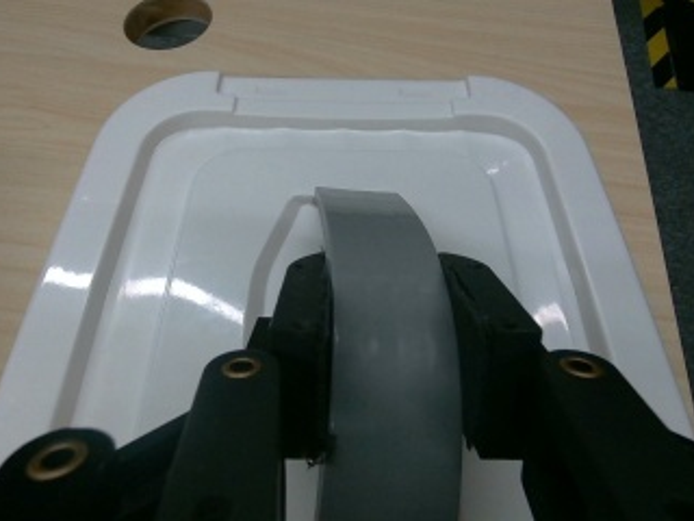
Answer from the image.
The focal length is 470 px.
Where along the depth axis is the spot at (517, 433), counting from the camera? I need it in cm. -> around 8.1 cm
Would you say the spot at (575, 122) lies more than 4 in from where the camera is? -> yes
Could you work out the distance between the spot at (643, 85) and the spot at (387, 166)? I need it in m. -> around 1.199 m
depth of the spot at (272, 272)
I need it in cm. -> around 18.7 cm
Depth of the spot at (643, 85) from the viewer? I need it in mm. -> around 1117 mm
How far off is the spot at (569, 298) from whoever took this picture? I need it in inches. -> around 7.1 in
